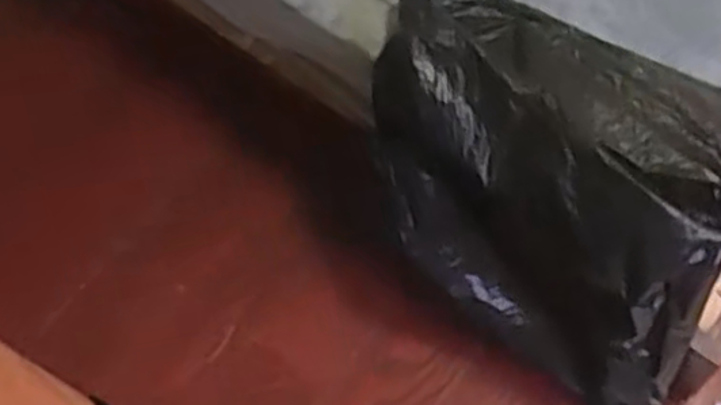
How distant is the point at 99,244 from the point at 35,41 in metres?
0.54

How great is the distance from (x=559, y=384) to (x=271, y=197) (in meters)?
0.58

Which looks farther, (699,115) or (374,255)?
(374,255)

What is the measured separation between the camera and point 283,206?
1510 millimetres

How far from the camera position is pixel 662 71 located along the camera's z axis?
3.537 feet

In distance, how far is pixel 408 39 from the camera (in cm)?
107.4

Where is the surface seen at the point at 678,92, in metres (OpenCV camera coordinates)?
(0.390, -0.135, 1.064)

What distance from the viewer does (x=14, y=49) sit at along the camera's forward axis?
6.049 feet

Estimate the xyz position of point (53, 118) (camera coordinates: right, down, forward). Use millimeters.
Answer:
(-629, -172, 1808)

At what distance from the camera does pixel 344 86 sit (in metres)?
1.30

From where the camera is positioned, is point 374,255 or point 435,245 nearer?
point 435,245

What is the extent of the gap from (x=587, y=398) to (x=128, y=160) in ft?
3.15

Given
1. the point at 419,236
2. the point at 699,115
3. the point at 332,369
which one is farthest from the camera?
the point at 332,369

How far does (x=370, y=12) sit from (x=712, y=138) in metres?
0.46

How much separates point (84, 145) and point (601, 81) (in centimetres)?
110.3

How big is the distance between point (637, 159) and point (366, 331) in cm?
56.6

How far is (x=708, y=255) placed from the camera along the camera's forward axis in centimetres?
95.9

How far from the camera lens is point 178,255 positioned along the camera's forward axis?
1.53 meters

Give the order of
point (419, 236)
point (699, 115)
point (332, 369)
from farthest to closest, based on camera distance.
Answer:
point (332, 369) > point (419, 236) > point (699, 115)

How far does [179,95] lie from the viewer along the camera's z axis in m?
1.79

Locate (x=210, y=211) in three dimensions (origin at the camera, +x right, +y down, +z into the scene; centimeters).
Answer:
(-26.6, 1.7, 156.0)

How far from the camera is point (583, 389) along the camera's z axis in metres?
1.31

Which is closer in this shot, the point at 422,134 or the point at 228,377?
the point at 422,134
